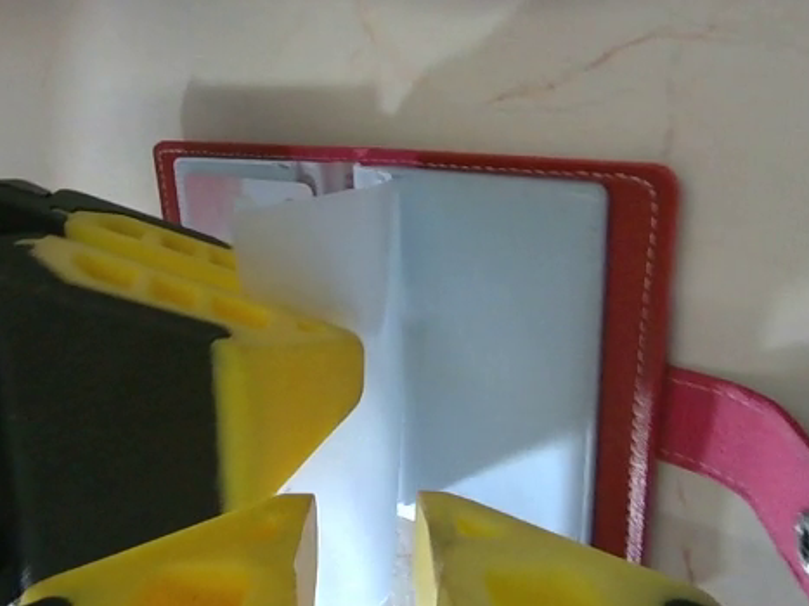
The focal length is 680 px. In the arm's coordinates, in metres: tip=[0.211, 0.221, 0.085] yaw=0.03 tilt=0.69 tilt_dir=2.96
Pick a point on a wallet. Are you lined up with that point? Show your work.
Wallet: pixel (530, 267)
Spot straight below the gripper: (569, 362)
Error right in the image ≈ -0.010 m
Error up in the image ≈ 0.019 m
Image right, in the arm's axes = (cos(yaw), sin(yaw)) = (cos(0.03), sin(0.03)) = (1.000, 0.030)
Image up, in the arm's axes = (-sin(yaw), cos(yaw)) = (-0.030, 1.000)
Move = error right × image right + error up × image up = -0.010 × (1.000, 0.030) + 0.019 × (-0.030, 1.000) = (-0.011, 0.019) m
Goal = tip + move = (0.211, 0.221) + (-0.011, 0.019) = (0.200, 0.240) m
Length of the move = √((-0.011)² + 0.019²) = 0.022 m
Lined up (within 0.02 m)? 0.022 ≥ 0.02, so no
